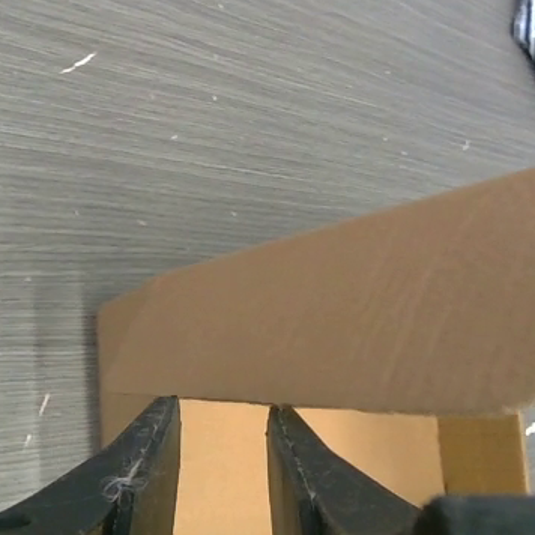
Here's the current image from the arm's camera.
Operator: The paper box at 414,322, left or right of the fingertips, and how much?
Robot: 4.4 centimeters to the right.
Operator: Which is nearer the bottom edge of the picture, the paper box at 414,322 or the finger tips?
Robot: The finger tips.
